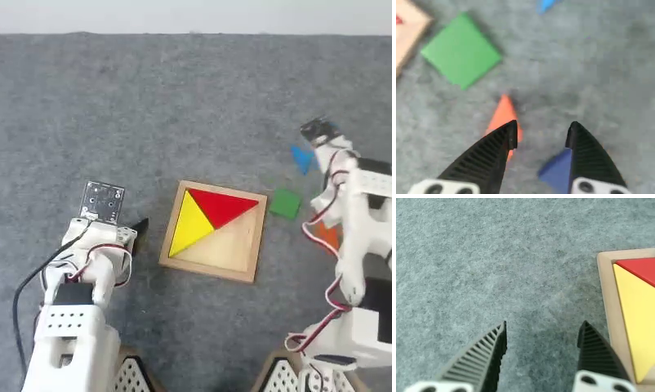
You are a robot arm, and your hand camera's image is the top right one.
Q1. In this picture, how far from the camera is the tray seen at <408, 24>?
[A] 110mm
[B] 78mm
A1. A

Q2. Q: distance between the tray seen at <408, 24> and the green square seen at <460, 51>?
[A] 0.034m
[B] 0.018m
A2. A

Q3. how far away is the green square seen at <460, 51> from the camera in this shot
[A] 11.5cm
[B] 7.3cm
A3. A

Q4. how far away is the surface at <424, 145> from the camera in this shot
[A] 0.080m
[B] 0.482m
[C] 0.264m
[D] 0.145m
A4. D

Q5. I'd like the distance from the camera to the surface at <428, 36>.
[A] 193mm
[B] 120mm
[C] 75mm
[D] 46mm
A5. B

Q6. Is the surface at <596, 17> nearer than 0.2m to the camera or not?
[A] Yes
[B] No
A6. A

